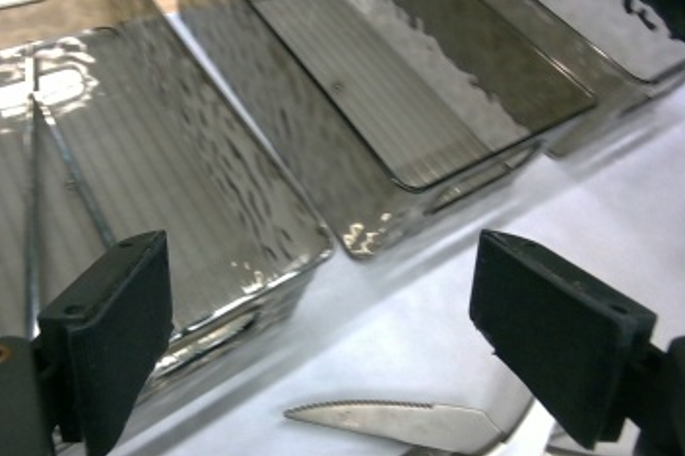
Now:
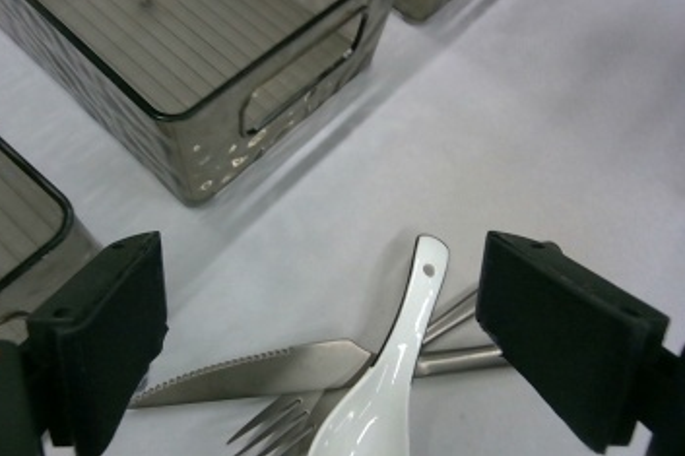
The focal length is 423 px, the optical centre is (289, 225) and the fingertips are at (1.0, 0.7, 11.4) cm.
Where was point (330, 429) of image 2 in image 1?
out of view
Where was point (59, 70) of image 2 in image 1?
[278, 122]
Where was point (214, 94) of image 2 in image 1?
[441, 180]
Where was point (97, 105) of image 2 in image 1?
[306, 157]
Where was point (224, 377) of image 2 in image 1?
[367, 414]
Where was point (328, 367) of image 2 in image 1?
[461, 432]
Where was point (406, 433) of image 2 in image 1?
out of view
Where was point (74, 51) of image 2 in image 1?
[328, 114]
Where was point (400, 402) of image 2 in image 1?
out of view
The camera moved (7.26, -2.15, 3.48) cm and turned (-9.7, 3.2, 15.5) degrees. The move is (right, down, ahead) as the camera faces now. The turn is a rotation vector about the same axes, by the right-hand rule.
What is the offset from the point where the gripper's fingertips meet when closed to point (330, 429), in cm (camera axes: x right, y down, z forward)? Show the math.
Match in image 1: out of view, so can't triangulate
Estimated depth ≈ 16.9 cm
Right of the camera = (x − centre x) × depth ÷ focal length = (330 − 289) × 16.9 ÷ 423 = 1.6 cm
Down from the camera = (y − centre y) × depth ÷ focal length = (429 − 225) × 16.9 ÷ 423 = 8.2 cm
Offset = (right, down, depth) − fingertips = (1.6, 8.2, 16.9) − (1.0, 0.7, 11.4) = (0.6, 7.5, 5.5) cm
Between the fingers? no
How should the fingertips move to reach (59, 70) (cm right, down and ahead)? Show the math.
Match in image 1: (278, 122)
Lens distortion: small
With the camera's turn undone = (278, 122) rotated by (9.7, -3.2, -15.5) degrees = (214, 53)
Disparity in x = 214 − 59 = 155 px
Pixels from centre = 214 − 289 = -75 px
Depth = (focal length × move right − pixels from centre × move ahead) ÷ disparity = (423 × 7.26 − (-75) × 3.48) ÷ 155 = (3070.98 − (-261)) ÷ 155 = 3331.98 ÷ 155 = 21.5 cm
Right of the camera ≈ -11.8 cm
Down from the camera ≈ -8.0 cm
Offset = (right, down, depth) − fingertips = (-11.8, -8.0, 21.5) − (1.0, 0.7, 11.4) = (-12.8, -8.7, 10.1) cm
Between the fingers? no
